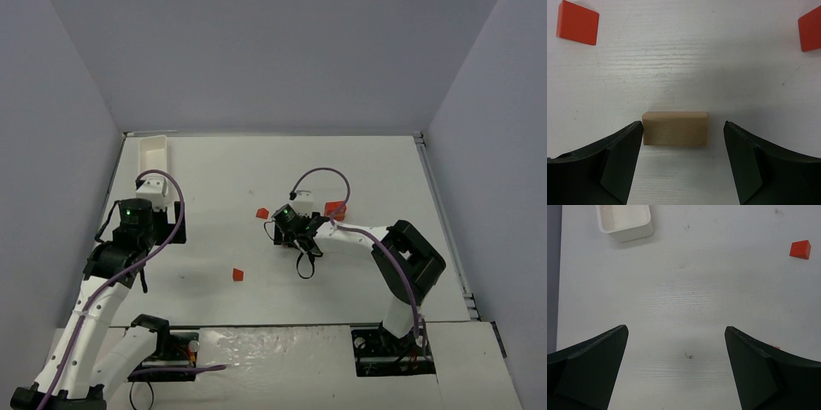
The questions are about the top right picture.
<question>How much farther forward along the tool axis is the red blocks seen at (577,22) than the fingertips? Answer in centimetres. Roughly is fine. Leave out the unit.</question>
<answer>6</answer>
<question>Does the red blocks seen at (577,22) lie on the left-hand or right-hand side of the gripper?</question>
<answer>left</answer>
